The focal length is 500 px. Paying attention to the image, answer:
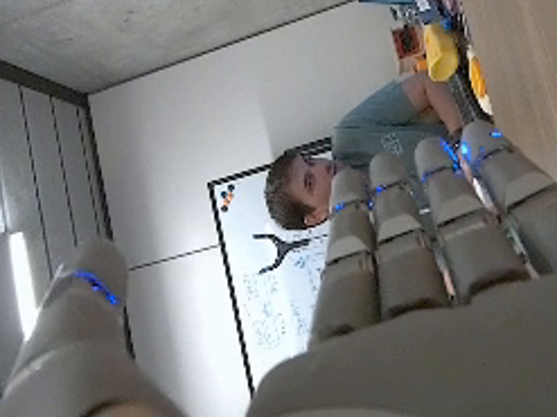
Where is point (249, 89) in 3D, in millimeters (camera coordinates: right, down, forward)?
(-143, -551, 2470)

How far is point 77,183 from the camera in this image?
2430 mm

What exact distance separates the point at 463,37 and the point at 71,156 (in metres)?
2.04

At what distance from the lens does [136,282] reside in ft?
8.38

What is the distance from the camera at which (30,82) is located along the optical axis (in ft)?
7.49

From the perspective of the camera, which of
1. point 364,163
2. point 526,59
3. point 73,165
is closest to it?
point 526,59

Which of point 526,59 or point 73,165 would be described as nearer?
point 526,59

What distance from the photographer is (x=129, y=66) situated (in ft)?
8.18

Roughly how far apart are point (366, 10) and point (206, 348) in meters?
1.68

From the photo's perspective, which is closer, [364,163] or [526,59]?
[526,59]

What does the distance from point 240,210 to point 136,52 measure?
88.0 centimetres

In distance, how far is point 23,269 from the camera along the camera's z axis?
5.980 ft

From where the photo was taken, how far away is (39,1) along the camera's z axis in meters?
1.79

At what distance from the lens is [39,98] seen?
91.02 inches

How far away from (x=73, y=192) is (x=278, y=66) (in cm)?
113.3

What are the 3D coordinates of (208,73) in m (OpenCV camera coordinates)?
(-0.353, -0.636, 2.522)

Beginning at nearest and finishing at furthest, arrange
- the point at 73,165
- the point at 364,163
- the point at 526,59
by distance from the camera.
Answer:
1. the point at 526,59
2. the point at 364,163
3. the point at 73,165

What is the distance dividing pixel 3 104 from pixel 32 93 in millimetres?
212

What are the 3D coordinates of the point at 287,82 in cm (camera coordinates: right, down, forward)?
(4.7, -57.3, 242.9)

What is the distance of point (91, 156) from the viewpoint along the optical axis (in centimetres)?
259.8

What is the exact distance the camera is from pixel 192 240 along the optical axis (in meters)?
2.50

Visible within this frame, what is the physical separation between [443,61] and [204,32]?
1638 millimetres
